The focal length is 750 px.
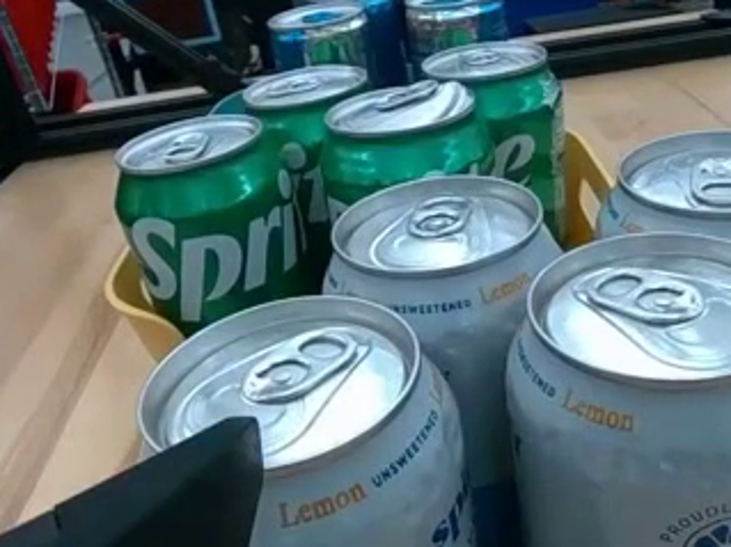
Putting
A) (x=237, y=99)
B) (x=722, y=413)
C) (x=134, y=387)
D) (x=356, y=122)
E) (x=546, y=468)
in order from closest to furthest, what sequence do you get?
1. (x=722, y=413)
2. (x=546, y=468)
3. (x=356, y=122)
4. (x=237, y=99)
5. (x=134, y=387)

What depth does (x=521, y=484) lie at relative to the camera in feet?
0.521

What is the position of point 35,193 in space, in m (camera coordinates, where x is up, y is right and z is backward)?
(0.065, -0.272, -0.650)

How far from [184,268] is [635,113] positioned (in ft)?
1.443

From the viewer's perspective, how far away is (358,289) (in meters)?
0.179

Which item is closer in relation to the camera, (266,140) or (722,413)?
(722,413)

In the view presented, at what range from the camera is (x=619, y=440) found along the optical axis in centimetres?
13.0

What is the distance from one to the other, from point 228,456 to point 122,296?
20.9cm

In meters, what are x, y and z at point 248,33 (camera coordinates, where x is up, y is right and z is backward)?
(0.788, -0.377, -2.541)

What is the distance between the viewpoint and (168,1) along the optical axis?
2449mm

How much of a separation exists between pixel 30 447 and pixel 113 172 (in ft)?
1.200

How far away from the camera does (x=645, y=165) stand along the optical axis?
0.201 meters

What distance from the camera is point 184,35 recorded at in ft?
8.043

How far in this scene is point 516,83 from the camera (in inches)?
11.66

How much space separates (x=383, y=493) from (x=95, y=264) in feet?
1.367

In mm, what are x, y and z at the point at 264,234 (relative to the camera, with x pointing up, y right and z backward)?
(14, -36, -274)

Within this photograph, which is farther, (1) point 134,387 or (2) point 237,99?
(1) point 134,387

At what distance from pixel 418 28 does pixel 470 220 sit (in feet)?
0.703

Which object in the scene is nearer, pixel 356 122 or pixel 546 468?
pixel 546 468

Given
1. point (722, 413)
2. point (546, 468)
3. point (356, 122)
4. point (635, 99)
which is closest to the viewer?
point (722, 413)

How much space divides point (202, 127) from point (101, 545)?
0.235 m

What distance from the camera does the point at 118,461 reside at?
32.5cm

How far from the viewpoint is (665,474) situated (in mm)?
128
